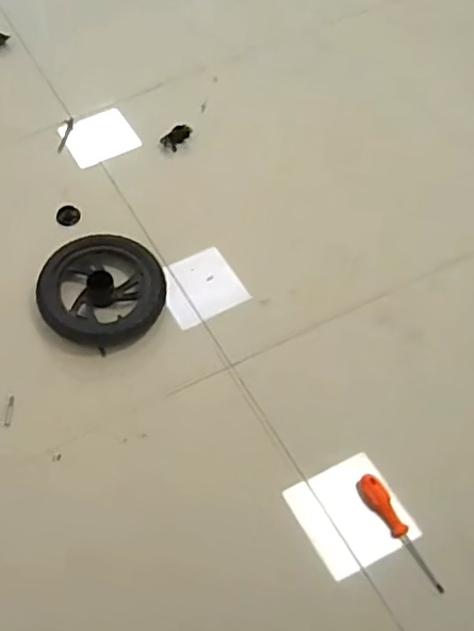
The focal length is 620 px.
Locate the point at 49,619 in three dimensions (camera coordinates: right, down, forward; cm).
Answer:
(-35.1, 57.0, 112.5)

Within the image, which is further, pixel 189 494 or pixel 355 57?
pixel 355 57

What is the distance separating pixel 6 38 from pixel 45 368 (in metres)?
1.060

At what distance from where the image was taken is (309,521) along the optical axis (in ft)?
3.844

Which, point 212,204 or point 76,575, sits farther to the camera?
point 212,204

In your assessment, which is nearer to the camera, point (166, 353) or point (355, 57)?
point (166, 353)

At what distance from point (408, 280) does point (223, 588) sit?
71.4 centimetres

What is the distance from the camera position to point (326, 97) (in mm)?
1667

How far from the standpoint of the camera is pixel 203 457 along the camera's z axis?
1.220 metres

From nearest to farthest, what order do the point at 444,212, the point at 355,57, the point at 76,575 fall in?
the point at 76,575 → the point at 444,212 → the point at 355,57

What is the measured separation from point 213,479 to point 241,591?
20.8 cm

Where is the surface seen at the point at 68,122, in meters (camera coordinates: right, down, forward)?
(-0.424, -0.485, 1.513)

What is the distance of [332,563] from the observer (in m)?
1.145

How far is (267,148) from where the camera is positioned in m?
1.535

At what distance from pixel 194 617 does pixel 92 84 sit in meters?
1.281

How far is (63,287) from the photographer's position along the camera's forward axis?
124.1 cm

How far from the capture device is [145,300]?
4.131 ft

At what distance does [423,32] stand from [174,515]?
148.1cm

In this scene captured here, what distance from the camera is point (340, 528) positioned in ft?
3.767

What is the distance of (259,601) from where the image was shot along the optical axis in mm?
1188

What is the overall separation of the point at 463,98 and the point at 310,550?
115.9 cm

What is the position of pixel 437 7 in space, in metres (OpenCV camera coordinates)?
(0.557, -0.890, 1.962)

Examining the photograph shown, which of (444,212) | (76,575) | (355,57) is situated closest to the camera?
(76,575)
